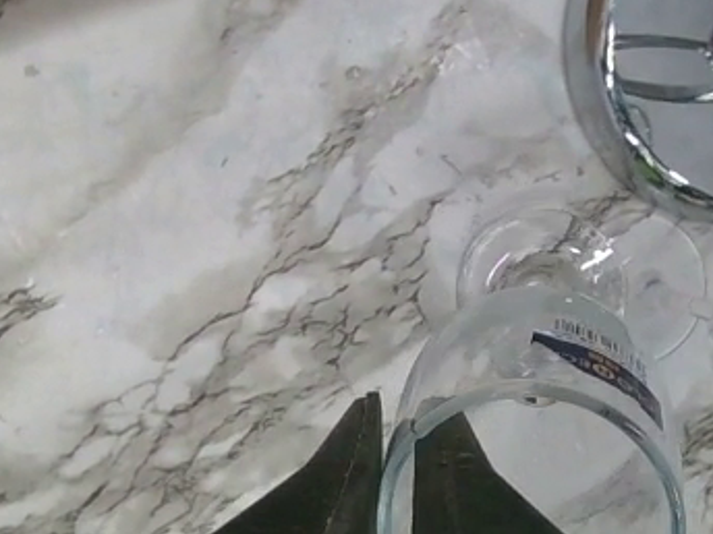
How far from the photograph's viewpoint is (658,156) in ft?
1.07

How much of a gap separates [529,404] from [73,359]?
0.736 ft

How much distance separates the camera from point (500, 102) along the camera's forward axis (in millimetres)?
331

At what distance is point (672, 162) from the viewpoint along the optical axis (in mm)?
327

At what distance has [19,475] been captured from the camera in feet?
1.03

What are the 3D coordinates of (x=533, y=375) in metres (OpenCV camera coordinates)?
(0.030, 0.018, 0.133)

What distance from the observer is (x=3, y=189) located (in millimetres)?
305

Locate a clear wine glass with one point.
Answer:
[533,435]

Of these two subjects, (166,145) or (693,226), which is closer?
(166,145)

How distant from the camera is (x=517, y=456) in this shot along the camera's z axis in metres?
0.14

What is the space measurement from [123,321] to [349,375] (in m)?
0.09

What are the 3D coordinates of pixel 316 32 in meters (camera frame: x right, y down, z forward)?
(-0.015, -0.089, 0.317)

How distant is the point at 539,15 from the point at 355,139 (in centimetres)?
9.2

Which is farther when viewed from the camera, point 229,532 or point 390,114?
point 390,114

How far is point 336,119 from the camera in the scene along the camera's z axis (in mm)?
321

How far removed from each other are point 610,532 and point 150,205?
0.23m

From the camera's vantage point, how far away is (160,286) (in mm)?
317

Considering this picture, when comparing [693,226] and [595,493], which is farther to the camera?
[693,226]
